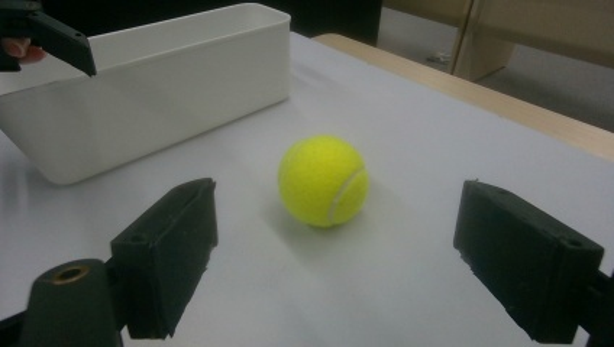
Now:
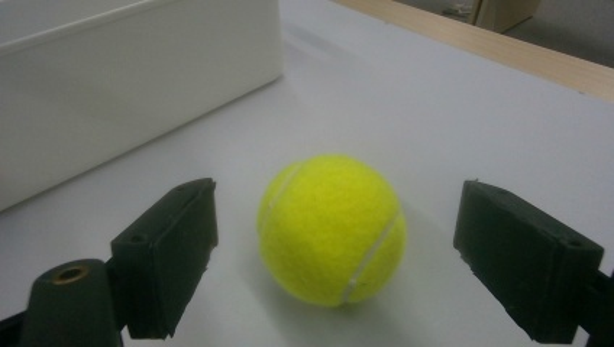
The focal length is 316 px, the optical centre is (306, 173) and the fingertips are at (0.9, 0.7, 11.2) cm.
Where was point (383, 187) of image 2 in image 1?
[354, 151]
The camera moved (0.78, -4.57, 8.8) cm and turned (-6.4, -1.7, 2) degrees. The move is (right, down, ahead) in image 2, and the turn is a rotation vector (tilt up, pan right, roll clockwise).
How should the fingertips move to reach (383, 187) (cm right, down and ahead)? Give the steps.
Same point in image 1: (354, 151)
Lens distortion: small
Without the rotation = (354, 151) rotated by (6.4, 1.7, -2) degrees = (363, 113)
Parallax in y = 113 - 187 = -74 px
Pixels from centre = 113 - 173 = -60 px
Depth = (focal length * move down - pixels from centre * move ahead) / parallax = (316 * (-4.57) - (-60) * 8.8) / (-74) = (-1444.12 - (-528)) / (-74) = -916.12 / (-74) = 12.4 cm
Right of the camera = (x - centre x) * depth / focal length = (383 - 306) * 12.4 / 316 = 3.0 cm
Down from the camera = (y - centre y) * depth / focal length = (187 - 173) * 12.4 / 316 = 0.5 cm
Offset = (right, down, depth) - fingertips = (3.0, 0.5, 12.4) - (0.9, 0.7, 11.2) = (2.1, -0.2, 1.2) cm
Would closing now pinch that exact spot? maybe
